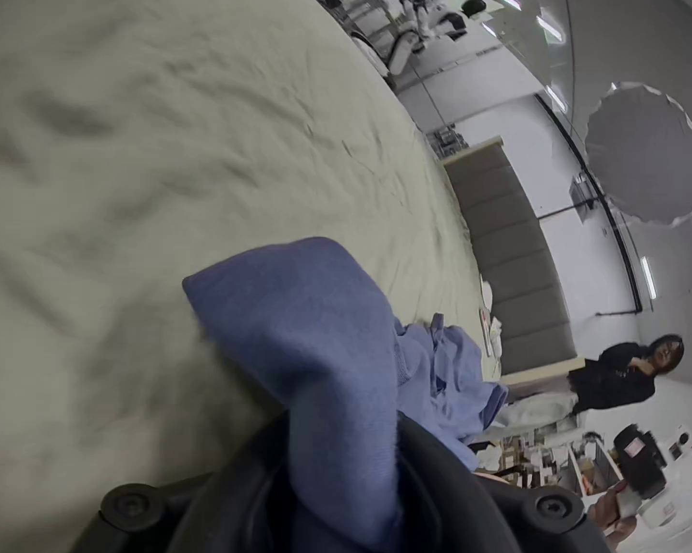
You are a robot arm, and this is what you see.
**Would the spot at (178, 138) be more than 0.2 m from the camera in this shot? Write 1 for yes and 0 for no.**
0

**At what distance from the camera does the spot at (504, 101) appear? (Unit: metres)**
2.157 m

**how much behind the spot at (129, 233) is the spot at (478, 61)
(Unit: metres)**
2.323 m

